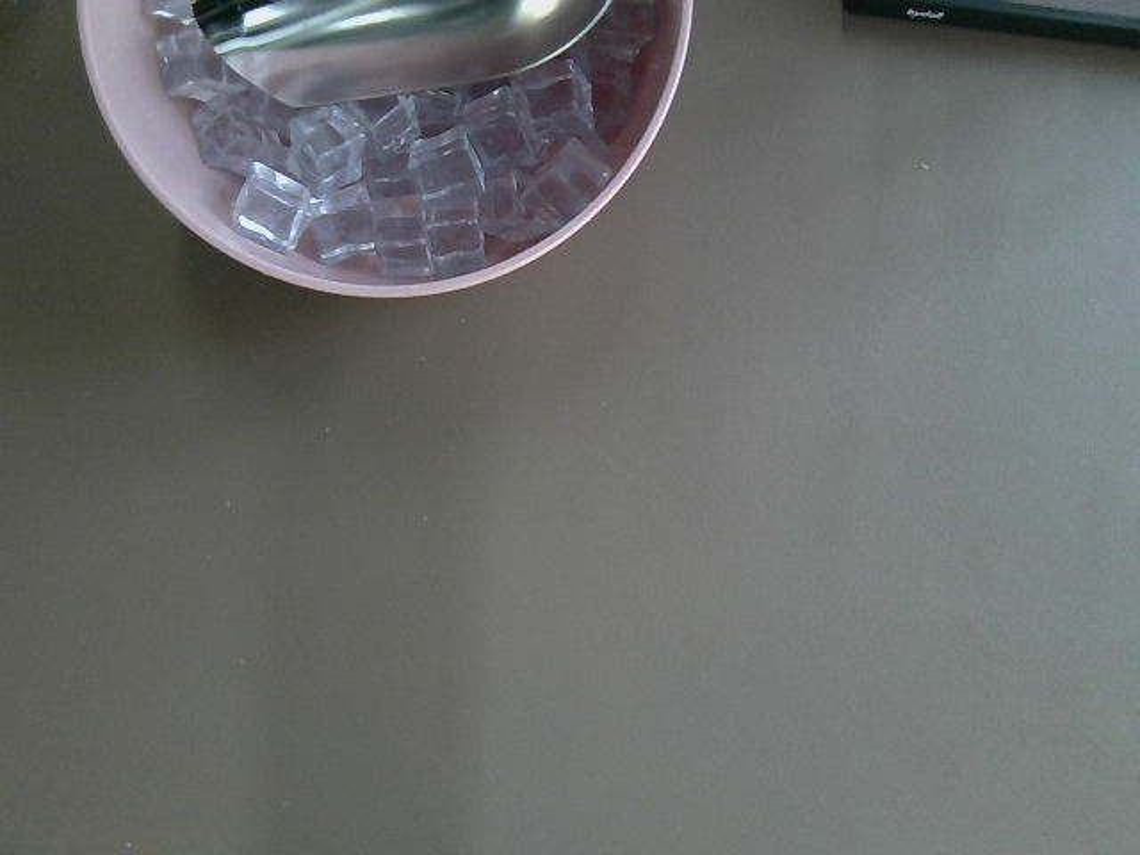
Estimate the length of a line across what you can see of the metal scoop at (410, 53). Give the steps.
True size ≈ 12.1 cm
Edge pixels: (219, 53), (556, 53)
Size in the image = 556 - 219 = 337 px
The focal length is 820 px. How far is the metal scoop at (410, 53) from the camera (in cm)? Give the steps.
Depth = focal length * true size / size in the image = 820 * 12.1 / 337 = 29.4 cm
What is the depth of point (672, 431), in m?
0.36
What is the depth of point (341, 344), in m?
0.36
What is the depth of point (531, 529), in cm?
36.4
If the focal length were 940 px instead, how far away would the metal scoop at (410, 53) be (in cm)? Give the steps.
Depth = focal length * true size / size in the image = 940 * 12.1 / 337 = 33.8 cm
